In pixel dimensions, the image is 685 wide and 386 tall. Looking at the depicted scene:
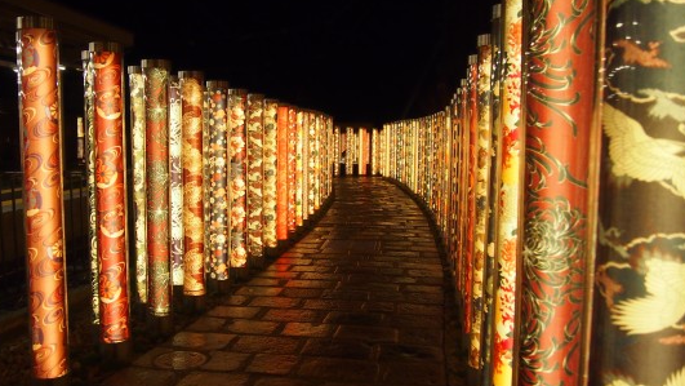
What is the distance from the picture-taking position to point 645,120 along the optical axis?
141 cm

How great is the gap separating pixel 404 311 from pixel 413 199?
11.6 m

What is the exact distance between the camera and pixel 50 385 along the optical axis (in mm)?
3925

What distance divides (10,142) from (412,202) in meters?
10.1

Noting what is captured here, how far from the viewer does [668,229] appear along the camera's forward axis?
1388 mm

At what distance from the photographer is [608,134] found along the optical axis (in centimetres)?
147

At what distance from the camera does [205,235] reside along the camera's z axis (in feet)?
21.9

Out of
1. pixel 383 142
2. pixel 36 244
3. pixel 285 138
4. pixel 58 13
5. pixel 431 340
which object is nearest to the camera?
pixel 36 244

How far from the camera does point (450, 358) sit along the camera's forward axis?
5040mm

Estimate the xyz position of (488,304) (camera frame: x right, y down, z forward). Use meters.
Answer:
(0.74, 0.57, 3.25)

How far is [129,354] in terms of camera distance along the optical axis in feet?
15.6

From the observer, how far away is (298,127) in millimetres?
10552

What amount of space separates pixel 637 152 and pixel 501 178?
47.3 inches

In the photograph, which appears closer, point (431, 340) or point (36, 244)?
point (36, 244)

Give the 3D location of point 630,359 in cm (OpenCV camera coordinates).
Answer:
(64, 37, 143)

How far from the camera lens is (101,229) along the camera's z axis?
175 inches

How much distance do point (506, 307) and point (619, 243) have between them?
120 cm

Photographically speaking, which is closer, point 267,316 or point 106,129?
point 106,129

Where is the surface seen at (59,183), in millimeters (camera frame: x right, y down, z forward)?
(-1737, -56, 3846)

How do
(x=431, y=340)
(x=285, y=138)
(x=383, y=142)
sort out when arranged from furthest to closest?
(x=383, y=142), (x=285, y=138), (x=431, y=340)

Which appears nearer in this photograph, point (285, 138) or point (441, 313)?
point (441, 313)

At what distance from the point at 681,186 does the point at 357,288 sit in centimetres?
611

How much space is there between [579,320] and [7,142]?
14053 mm
